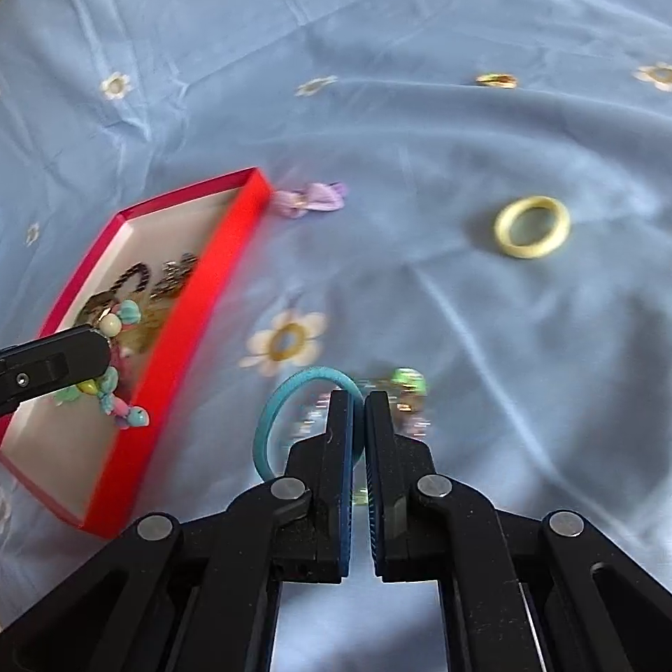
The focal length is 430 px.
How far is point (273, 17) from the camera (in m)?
0.46
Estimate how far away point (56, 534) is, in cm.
20.4
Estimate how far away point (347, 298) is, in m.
0.23
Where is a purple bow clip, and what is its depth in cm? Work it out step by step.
Location: (322, 198)
Opposite edges: (272, 207), (346, 192)
Size in the image = √((346 - 272)² + (207 - 192)²) = 76 px
Actual size ≈ 5.2 cm
Distance = focal length · actual size / size in the image = 430 · 5.2 / 76 = 29.4 cm
